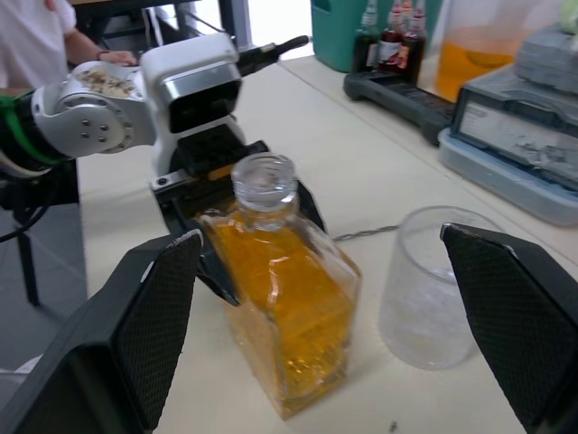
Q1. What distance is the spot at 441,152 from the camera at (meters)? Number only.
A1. 0.425

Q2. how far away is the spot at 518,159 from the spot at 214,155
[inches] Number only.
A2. 12.6

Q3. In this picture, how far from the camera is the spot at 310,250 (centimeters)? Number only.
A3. 16.9

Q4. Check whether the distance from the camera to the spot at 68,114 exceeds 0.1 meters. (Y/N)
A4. Y.

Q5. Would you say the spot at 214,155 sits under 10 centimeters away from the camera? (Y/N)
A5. N.

